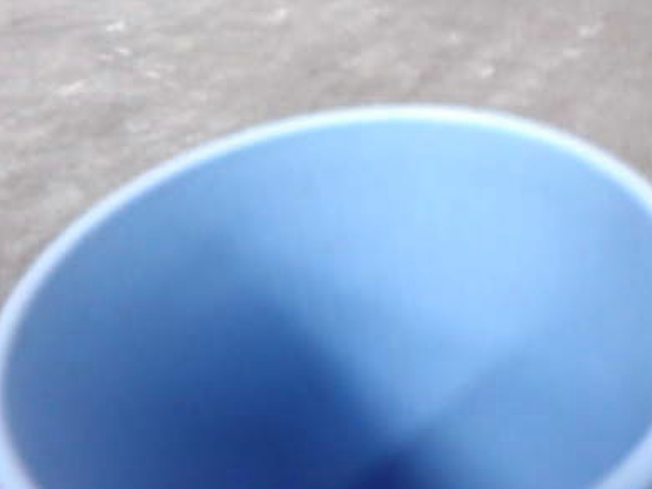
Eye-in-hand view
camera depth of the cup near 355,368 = 13.9 cm
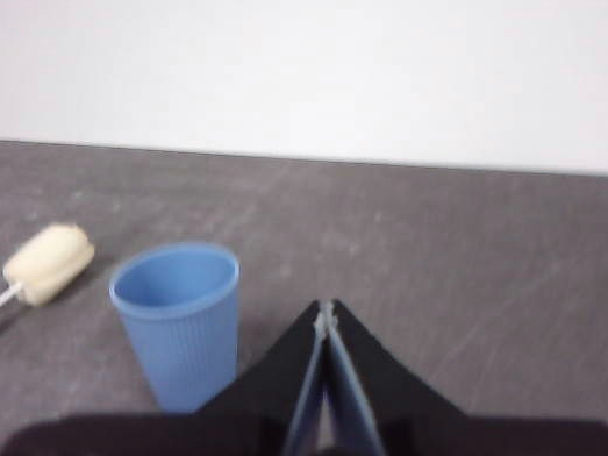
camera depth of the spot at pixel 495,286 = 50.5 cm
